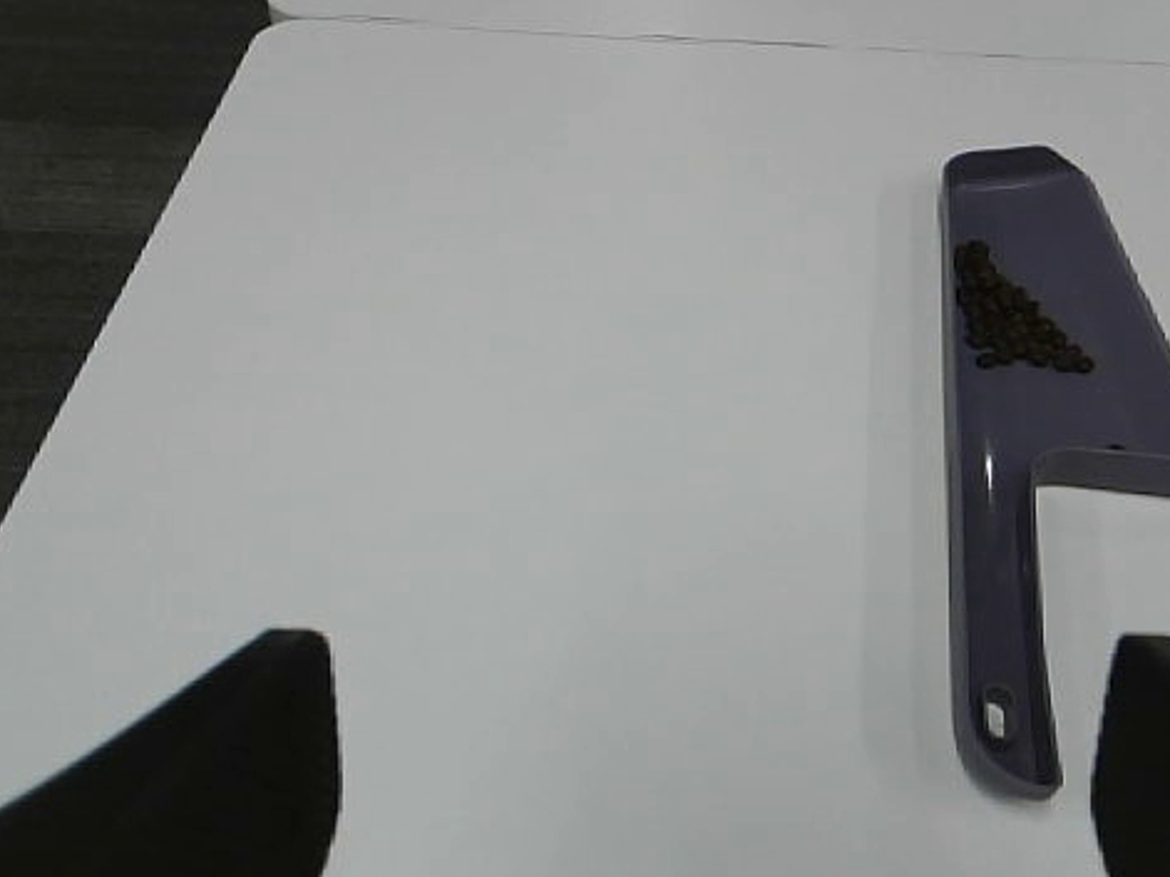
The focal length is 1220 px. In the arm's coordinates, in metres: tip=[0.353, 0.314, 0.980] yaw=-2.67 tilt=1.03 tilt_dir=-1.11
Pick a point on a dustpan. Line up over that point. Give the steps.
Dustpan: at (1009, 575)
Where the gripper would land: below the image
Offset right in the image ≈ 0.112 m
Offset up in the image ≈ 0.167 m
Image right, in the arm's axes = (cos(yaw), sin(yaw)) = (cos(-2.67), sin(-2.67)) = (-0.891, -0.454)
Image up, in the arm's axes = (-sin(yaw), cos(yaw)) = (0.454, -0.891)
Move = offset right × image right + offset up × image up = 0.112 × (-0.891, -0.454) + 0.167 × (0.454, -0.891) = (-0.024, -0.200) m
Goal = tip + move = (0.353, 0.314) + (-0.024, -0.200) = (0.329, 0.114) m
Length of the move = √((-0.024)² + (-0.200)²) = 0.201 m
Already lined up (within 0.02 m)? 0.201 ≥ 0.02, so no
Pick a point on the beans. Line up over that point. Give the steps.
Beans: at (1009, 316)
Where the gripper would land: below the image
Offset right in the image ≈ 0.132 m
Offset up in the image ≈ 0.296 m
Image right, in the arm's axes = (cos(yaw), sin(yaw)) = (cos(-2.67), sin(-2.67)) = (-0.891, -0.454)
Image up, in the arm's axes = (-sin(yaw), cos(yaw)) = (0.454, -0.891)
Move = offset right × image right + offset up × image up = 0.132 × (-0.891, -0.454) + 0.296 × (0.454, -0.891) = (0.017, -0.324) m
Goal = tip + move = (0.353, 0.314) + (0.017, -0.324) = (0.370, -0.010) m
Length of the move = √(0.017² + (-0.324)²) = 0.324 m
Already lined up (within 0.02 m)? 0.324 ≥ 0.02, so no
